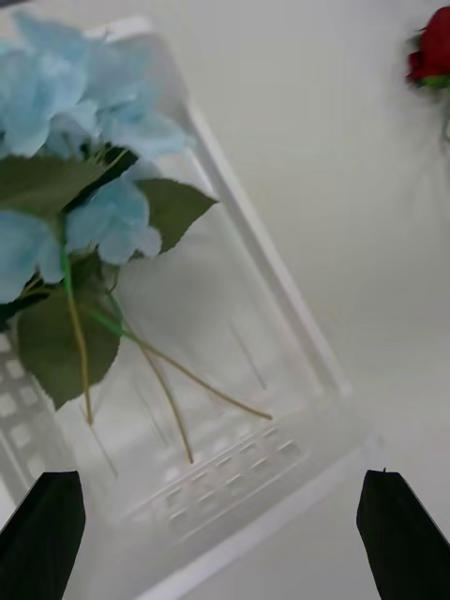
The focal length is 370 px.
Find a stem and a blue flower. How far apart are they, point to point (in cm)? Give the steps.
Stem: pixel (77, 330), depth ≈ 31.7 cm
Blue flower: pixel (117, 219), depth ≈ 24.1 cm
Offset in the image plane ≈ 9.7 cm
Depth offset = 31.7 - 24.1 = 7.6 cm
Distance = sqrt(offset in the image plane^2 + depth offset^2) = sqrt(9.7^2 + 7.6^2) = 12.3 cm
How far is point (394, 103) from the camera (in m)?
0.439
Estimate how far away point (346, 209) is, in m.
0.411
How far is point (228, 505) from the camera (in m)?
0.267
